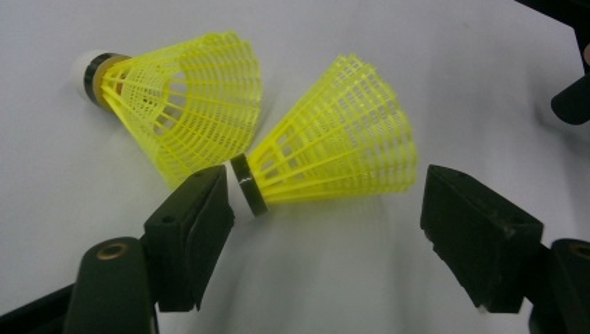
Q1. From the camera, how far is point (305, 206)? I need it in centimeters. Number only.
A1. 14.5

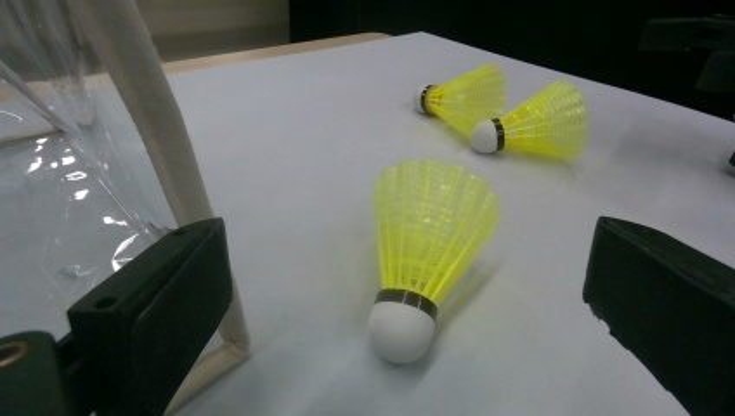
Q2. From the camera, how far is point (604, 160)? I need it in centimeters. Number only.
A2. 32.8

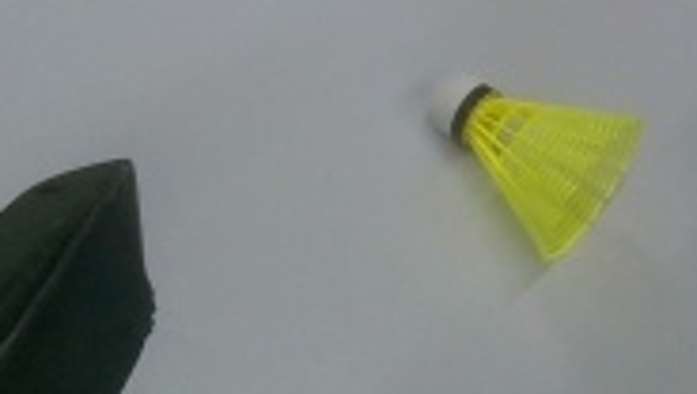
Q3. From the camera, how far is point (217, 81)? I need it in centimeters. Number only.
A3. 33.1

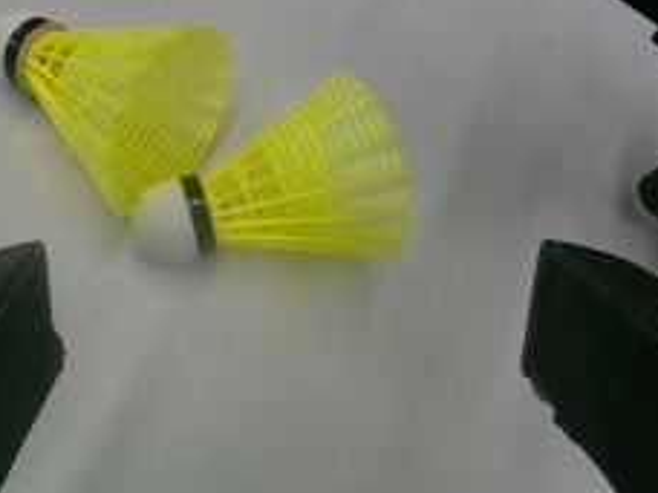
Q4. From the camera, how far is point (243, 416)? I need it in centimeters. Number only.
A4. 19.2

